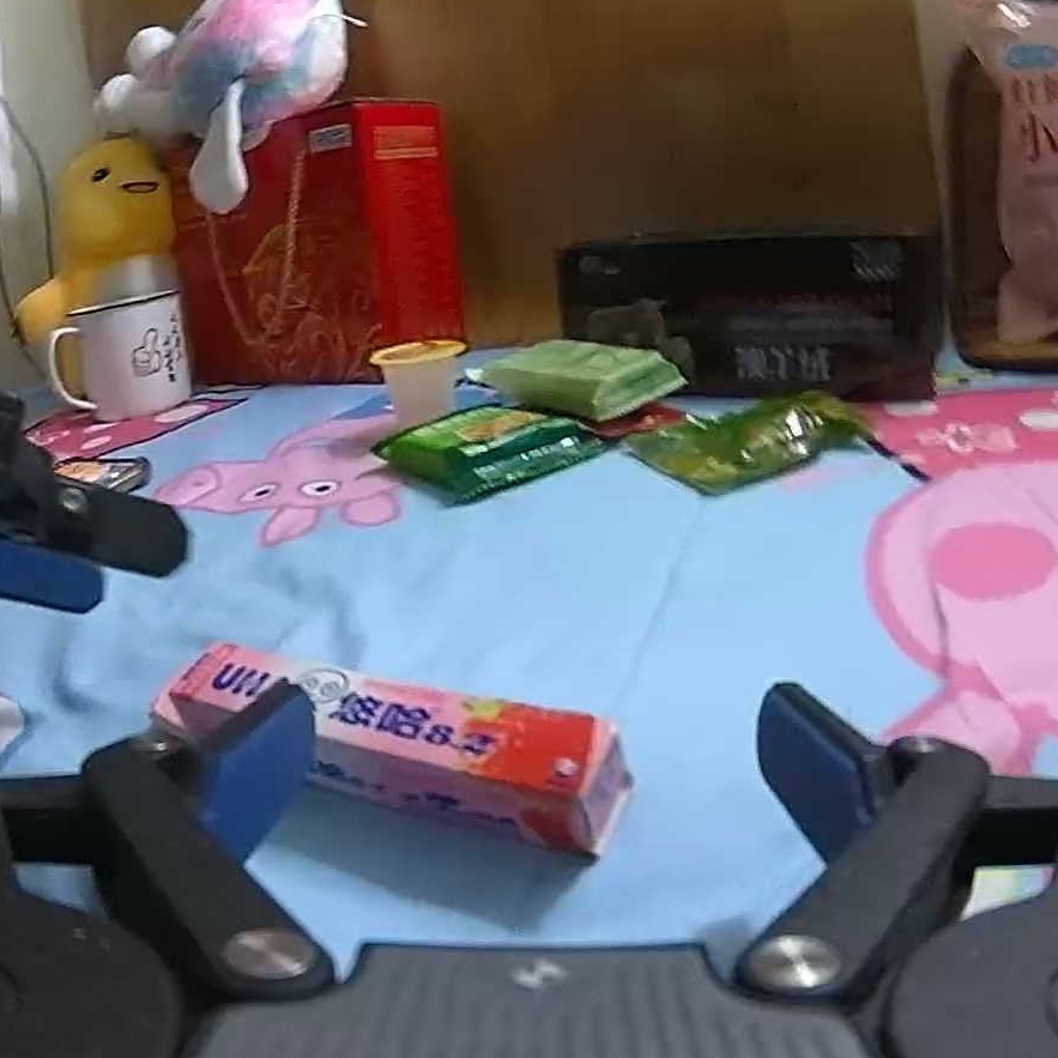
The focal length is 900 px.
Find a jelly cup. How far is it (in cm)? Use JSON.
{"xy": [416, 379], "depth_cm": 43.6}
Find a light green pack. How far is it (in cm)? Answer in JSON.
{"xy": [587, 379], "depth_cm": 39.4}
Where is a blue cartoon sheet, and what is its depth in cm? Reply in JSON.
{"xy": [672, 582], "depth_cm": 27.1}
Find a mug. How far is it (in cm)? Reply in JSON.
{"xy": [133, 352], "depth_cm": 59.5}
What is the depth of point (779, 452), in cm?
34.5
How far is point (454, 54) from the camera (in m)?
0.64
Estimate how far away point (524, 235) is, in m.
0.67
